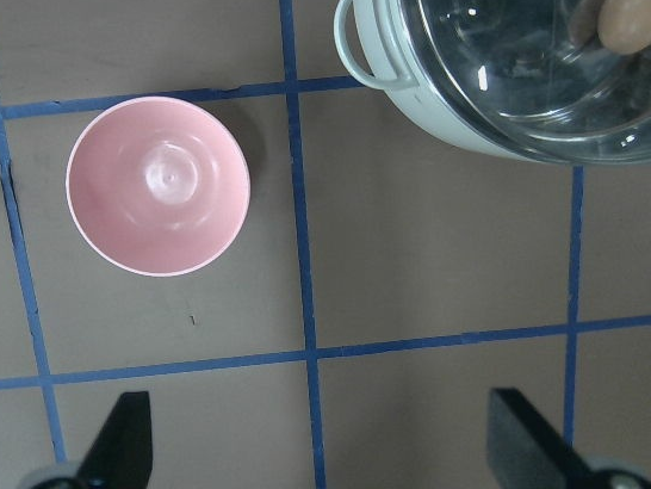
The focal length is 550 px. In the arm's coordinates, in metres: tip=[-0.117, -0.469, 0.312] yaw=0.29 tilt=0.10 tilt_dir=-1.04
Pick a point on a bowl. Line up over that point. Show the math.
Bowl: pixel (159, 185)
Going straight down, the gripper lands at: (278, 197)
Offset right in the picture ≈ -0.097 m
Offset up in the picture ≈ 0.014 m
Picture right, in the arm's axes = (cos(yaw), sin(yaw)) = (cos(0.29), sin(0.29)) = (0.958, 0.286)
Picture up, in the arm's axes = (-sin(yaw), cos(yaw)) = (-0.286, 0.958)
Move = offset right × picture right + offset up × picture up = -0.097 × (0.958, 0.286) + 0.014 × (-0.286, 0.958) = (-0.097, -0.014) m
Target = tip + move = (-0.117, -0.469) + (-0.097, -0.014) = (-0.214, -0.483) m
Length of the move = √((-0.097)² + (-0.014)²) = 0.098 m
Lined up to begin with (within 0.02 m)? 0.098 ≥ 0.02, so no
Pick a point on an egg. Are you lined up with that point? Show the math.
Egg: pixel (625, 11)
Going straight down, the gripper lands at: (278, 197)
Offset right in the picture ≈ 0.238 m
Offset up in the picture ≈ 0.139 m
Picture right, in the arm's axes = (cos(yaw), sin(yaw)) = (cos(0.29), sin(0.29)) = (0.958, 0.286)
Picture up, in the arm's axes = (-sin(yaw), cos(yaw)) = (-0.286, 0.958)
Move = offset right × picture right + offset up × picture up = 0.238 × (0.958, 0.286) + 0.139 × (-0.286, 0.958) = (0.188, 0.201) m
Target = tip + move = (-0.117, -0.469) + (0.188, 0.201) = (0.071, -0.268) m
Length of the move = √(0.188² + 0.201²) = 0.275 m
Lined up (within 0.02 m)? 0.275 ≥ 0.02, so no
